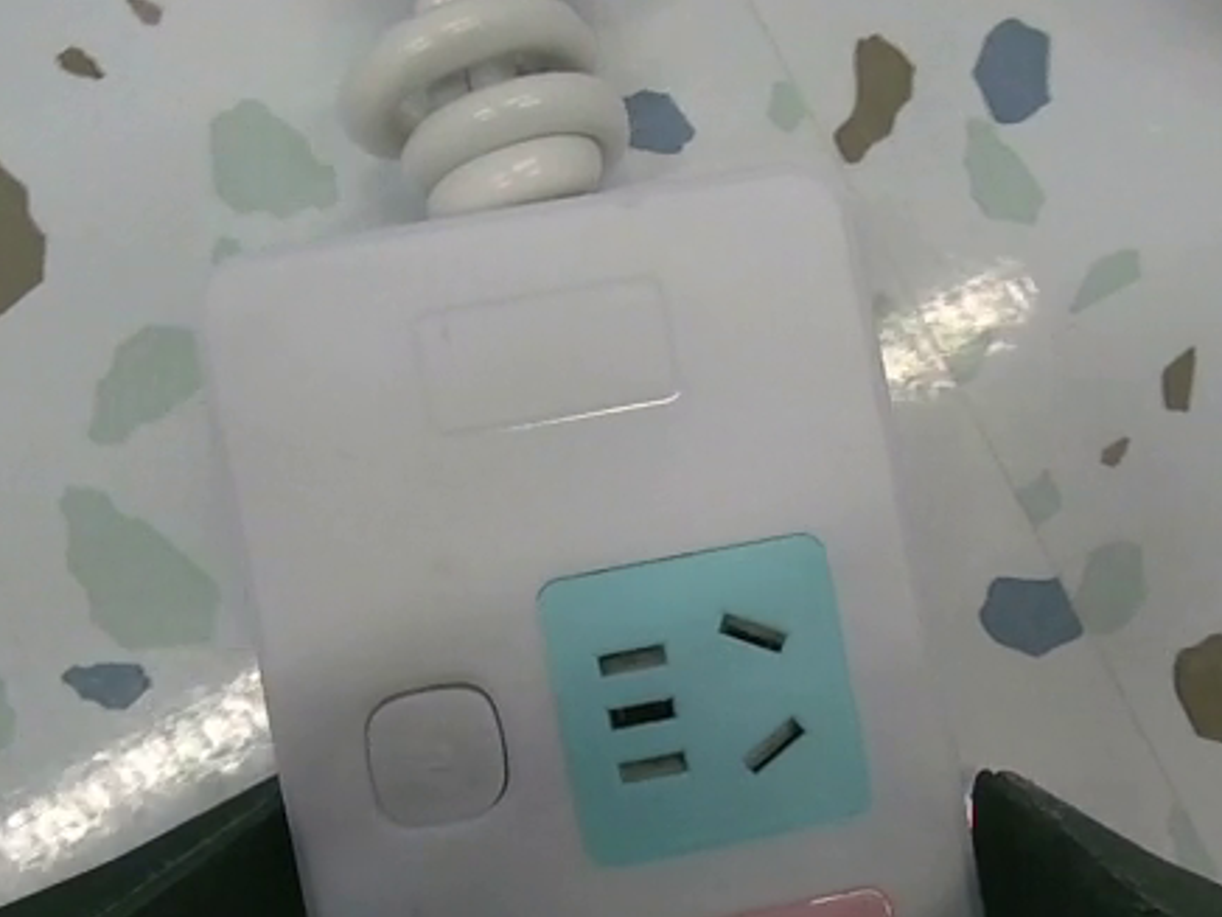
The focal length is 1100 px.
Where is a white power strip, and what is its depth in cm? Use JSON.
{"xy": [620, 772], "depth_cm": 11.3}
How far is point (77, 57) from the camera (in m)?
0.150
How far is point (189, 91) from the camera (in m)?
0.151
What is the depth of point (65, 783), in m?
0.149
